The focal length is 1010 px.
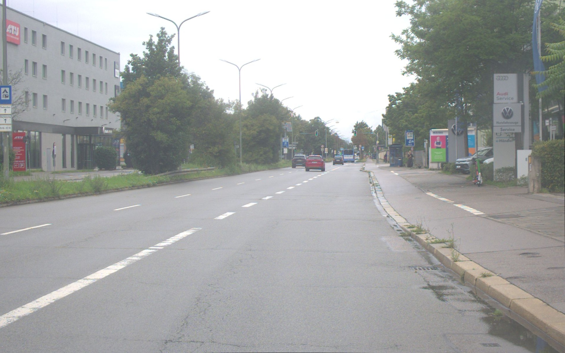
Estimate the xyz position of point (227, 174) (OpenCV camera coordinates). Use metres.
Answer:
(-3.77, 0.11, 72.32)

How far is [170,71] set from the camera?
2207 inches

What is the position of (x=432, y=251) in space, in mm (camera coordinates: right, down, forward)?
(2650, 1351, 17570)

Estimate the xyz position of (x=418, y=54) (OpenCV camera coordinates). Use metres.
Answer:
(5.95, -5.07, 43.52)

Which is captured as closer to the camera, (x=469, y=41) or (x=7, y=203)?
(x=7, y=203)

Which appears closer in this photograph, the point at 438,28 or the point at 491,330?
the point at 491,330

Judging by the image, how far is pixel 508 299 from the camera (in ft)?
36.4

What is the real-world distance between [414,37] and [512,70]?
7892 mm

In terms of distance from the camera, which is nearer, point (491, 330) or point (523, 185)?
point (491, 330)

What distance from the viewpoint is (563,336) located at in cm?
901

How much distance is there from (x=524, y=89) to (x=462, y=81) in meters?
4.13

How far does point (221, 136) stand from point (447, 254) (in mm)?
58123

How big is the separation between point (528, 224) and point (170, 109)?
105ft

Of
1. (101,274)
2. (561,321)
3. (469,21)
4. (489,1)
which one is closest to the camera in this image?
(561,321)

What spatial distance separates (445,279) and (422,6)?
3049 centimetres

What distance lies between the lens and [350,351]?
8.67 meters

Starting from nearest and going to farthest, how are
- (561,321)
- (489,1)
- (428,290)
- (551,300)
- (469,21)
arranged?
(561,321), (551,300), (428,290), (469,21), (489,1)

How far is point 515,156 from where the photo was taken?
4634 cm

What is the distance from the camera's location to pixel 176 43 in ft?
184

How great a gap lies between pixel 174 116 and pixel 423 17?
14.3 metres

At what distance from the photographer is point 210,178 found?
2554 inches

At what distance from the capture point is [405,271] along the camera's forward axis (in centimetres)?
1515

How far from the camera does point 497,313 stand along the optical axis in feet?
37.1
